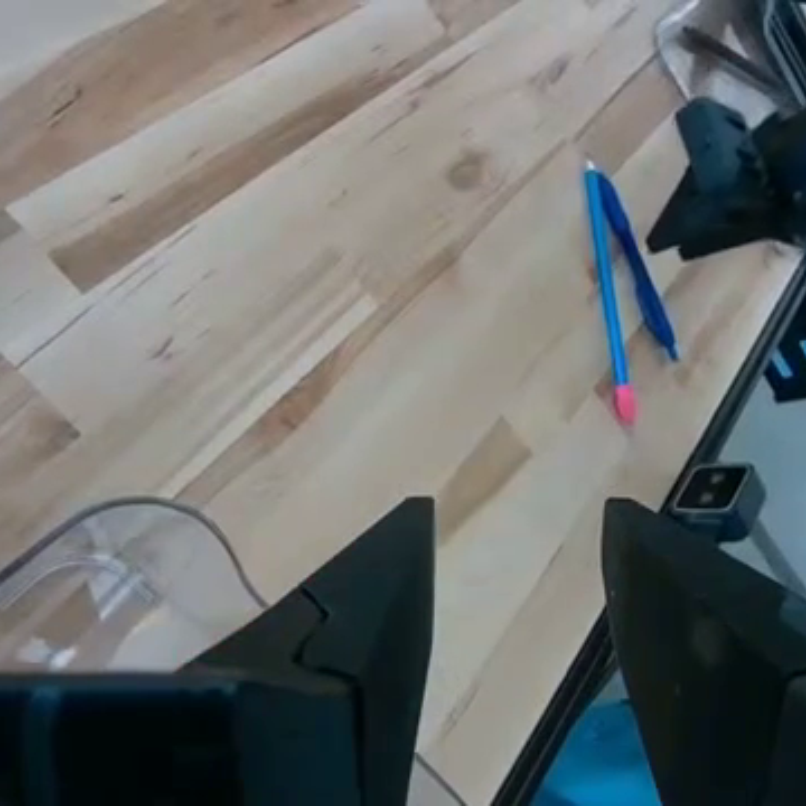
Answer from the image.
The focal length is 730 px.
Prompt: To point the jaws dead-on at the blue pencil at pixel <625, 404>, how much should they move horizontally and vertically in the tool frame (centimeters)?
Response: Move the gripper 9.5 cm right and 10.5 cm down.

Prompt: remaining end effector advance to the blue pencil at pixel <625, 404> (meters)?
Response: About 0.357 m.

